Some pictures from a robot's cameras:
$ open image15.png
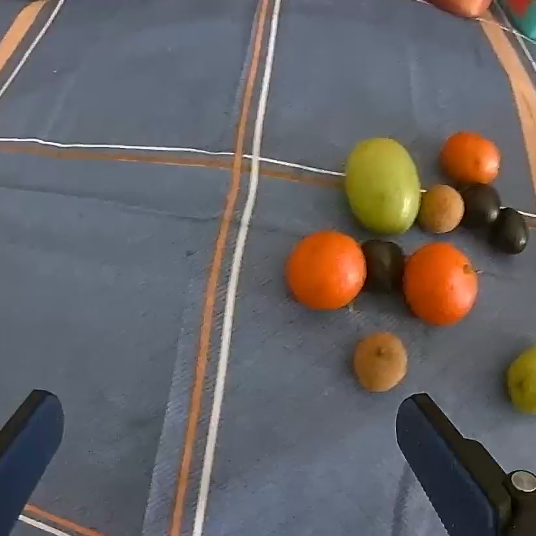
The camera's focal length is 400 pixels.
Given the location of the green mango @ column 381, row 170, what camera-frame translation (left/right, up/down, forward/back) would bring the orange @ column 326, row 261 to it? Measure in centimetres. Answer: 3.2 centimeters to the right / 4.5 centimeters up / 1.1 centimeters forward
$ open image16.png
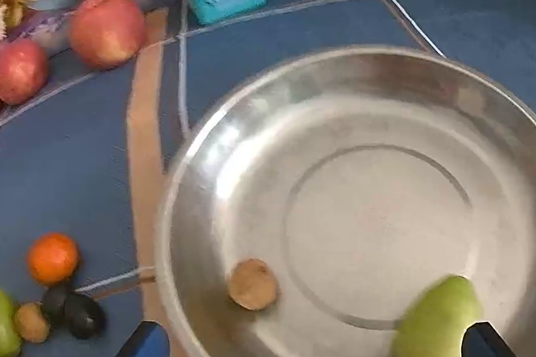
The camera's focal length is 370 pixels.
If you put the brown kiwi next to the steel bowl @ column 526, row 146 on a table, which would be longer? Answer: the steel bowl
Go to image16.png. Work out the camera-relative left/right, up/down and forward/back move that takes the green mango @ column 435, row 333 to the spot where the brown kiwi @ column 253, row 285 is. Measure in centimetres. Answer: 8.2 centimeters to the left / 1.7 centimeters up / 3.0 centimeters forward
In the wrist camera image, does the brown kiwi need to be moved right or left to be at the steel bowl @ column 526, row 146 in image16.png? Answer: right
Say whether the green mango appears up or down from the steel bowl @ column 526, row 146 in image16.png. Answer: down
